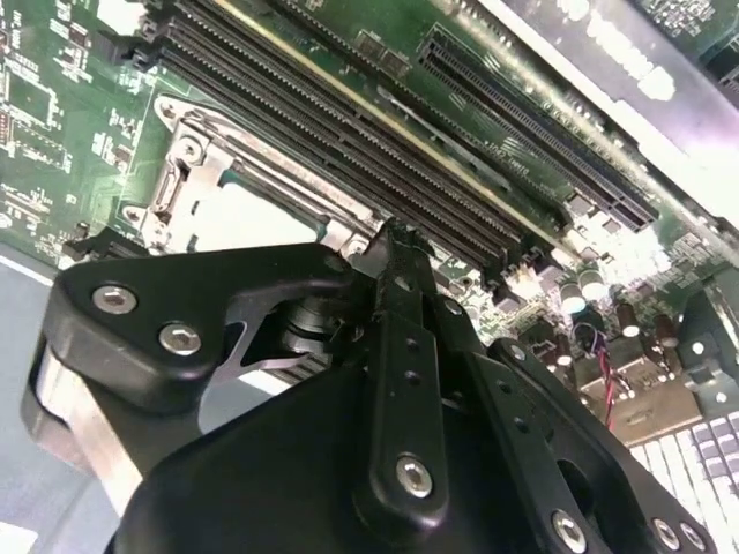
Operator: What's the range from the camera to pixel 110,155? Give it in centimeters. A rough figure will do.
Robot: about 17 centimeters
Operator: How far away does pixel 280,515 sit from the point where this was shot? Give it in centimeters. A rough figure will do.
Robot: about 6 centimeters
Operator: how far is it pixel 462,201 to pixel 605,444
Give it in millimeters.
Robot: about 91 millimeters
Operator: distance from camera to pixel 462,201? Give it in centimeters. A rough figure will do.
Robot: about 16 centimeters
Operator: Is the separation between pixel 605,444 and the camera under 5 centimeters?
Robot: no
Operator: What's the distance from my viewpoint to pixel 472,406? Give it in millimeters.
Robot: about 89 millimeters
